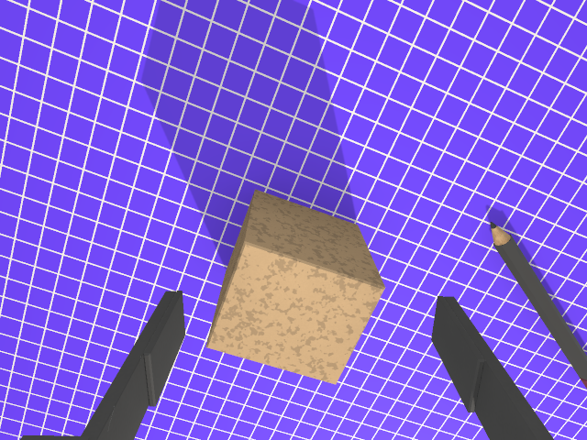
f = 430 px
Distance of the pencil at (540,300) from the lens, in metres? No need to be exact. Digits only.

0.25

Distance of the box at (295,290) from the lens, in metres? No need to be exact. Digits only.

0.17

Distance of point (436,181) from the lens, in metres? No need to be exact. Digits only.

0.23

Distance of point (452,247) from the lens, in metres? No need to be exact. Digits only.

0.25

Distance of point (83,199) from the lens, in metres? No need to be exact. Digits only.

0.23

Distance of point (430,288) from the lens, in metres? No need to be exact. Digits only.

0.26

